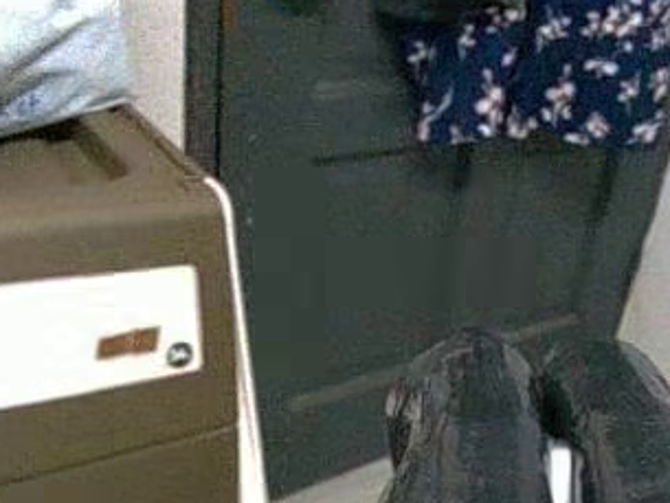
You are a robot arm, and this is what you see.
<question>Tell me if pixel 556,396 is beyond 1 inch from the camera. (Y/N)</question>
<answer>Y</answer>
<question>depth of pixel 572,444
Tell me briefly.</question>
<answer>Maybe 3.0 inches.</answer>
<question>What's the distance from my viewpoint to pixel 161,286? Answer in a sentence.</question>
<answer>It's 16.7 inches away.</answer>
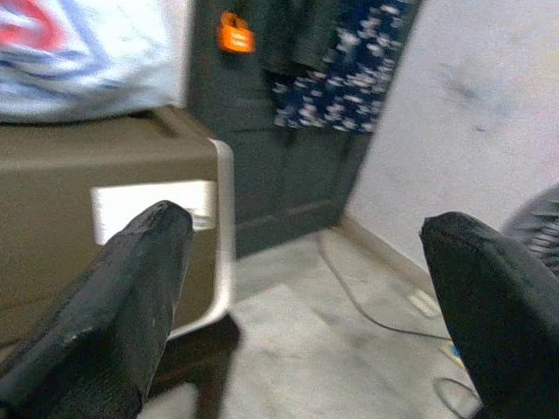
<question>Tell me if pixel 189,198 is beyond 8.2 inches from the camera. (Y/N)</question>
<answer>Y</answer>
<question>depth of pixel 186,152
Tell me briefly.</question>
<answer>Maybe 13.0 inches.</answer>
<question>What's the distance from my viewpoint to pixel 127,96? Answer in a sentence.</question>
<answer>It's 14.8 inches away.</answer>
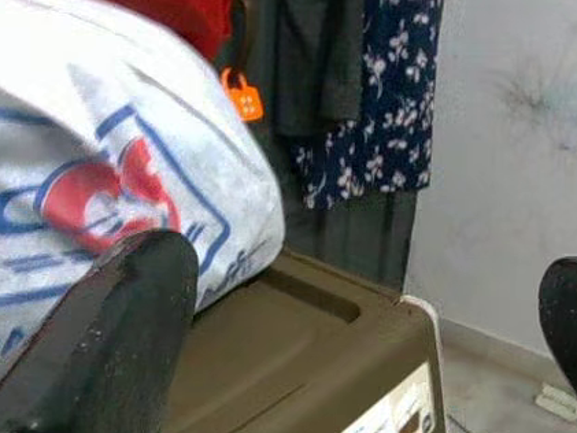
<question>Tell me if pixel 276,65 is beyond 60 inches from the camera. (Y/N)</question>
<answer>N</answer>
<question>depth of pixel 344,156
Tell me briefly.</question>
<answer>Maybe 42.3 inches.</answer>
<question>What's the distance from my viewpoint to pixel 173,262? Answer in a sentence.</question>
<answer>It's 3.7 inches away.</answer>
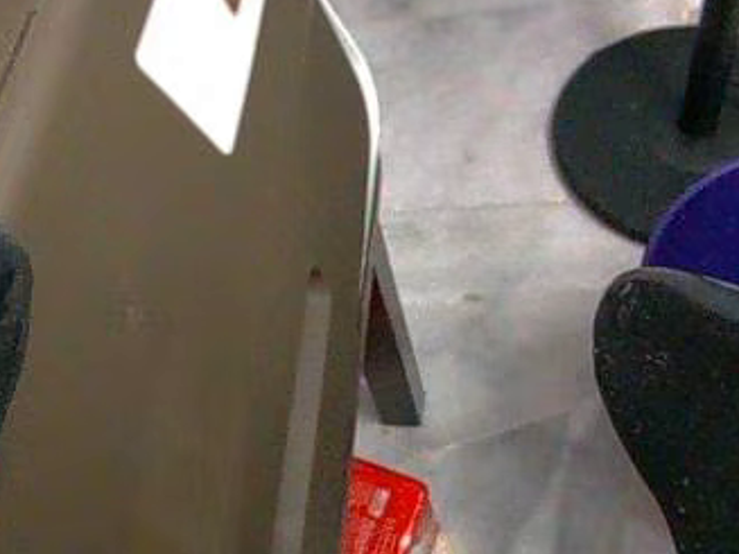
<question>Tell me if pixel 708,93 is beyond 20 inches from the camera. (Y/N)</question>
<answer>Y</answer>
<question>depth of pixel 482,530
Tell me briefly.</question>
<answer>Maybe 34.4 inches.</answer>
<question>What's the distance from my viewpoint to pixel 446,360? Answer in a sentence.</question>
<answer>It's 37.5 inches away.</answer>
